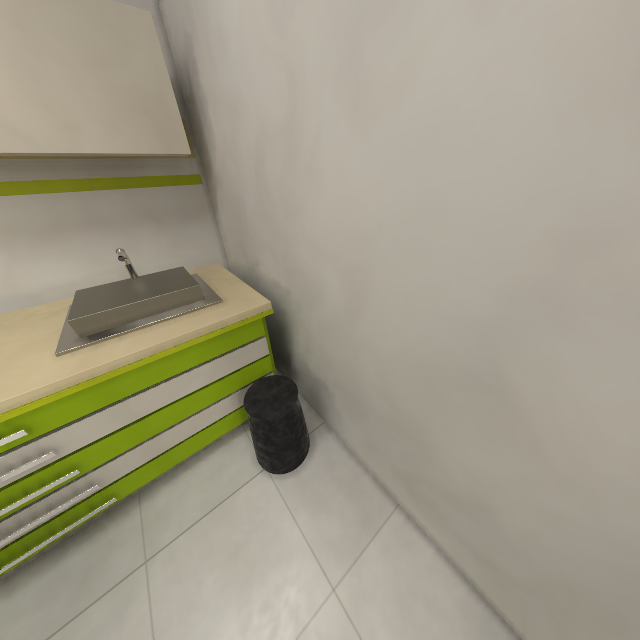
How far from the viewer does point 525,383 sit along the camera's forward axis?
0.49 metres

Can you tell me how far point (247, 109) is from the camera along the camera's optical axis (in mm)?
913

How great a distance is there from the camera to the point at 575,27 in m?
0.29

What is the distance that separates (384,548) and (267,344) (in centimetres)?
111.0

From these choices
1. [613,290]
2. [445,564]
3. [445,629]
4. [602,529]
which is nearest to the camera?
[613,290]

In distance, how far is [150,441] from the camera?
1.08m

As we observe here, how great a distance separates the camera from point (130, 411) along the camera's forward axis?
0.96 meters

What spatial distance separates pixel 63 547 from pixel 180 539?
21.67 inches

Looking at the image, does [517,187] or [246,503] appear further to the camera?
[246,503]

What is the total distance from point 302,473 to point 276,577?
0.40m

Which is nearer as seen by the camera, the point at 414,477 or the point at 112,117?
the point at 414,477

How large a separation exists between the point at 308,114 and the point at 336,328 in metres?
0.74

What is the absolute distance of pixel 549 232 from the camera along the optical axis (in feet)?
1.25

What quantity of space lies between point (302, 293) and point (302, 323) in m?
0.20

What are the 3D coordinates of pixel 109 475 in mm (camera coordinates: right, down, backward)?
(-957, 707, -1021)

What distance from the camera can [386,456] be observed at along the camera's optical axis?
1073 mm

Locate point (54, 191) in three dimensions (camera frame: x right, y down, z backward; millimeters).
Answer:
(-1423, -689, -1204)

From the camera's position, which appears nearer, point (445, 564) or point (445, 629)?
point (445, 629)

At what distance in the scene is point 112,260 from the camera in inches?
57.48

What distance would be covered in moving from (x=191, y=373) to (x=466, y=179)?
122.0 cm

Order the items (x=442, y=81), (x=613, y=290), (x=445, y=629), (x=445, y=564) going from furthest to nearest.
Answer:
1. (x=445, y=564)
2. (x=445, y=629)
3. (x=442, y=81)
4. (x=613, y=290)

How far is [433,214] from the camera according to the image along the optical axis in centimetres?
51.3

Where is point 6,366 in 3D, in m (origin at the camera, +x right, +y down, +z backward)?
(-1.153, 0.171, -0.826)
